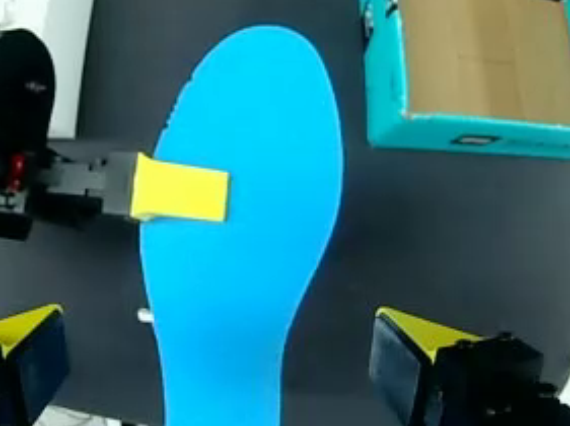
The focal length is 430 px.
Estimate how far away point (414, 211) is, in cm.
53.2
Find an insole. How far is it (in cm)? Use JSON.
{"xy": [256, 120], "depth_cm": 19.7}
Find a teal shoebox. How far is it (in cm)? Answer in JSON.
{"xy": [495, 29], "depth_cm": 54.8}
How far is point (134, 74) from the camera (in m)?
0.60
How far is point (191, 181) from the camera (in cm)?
18.2
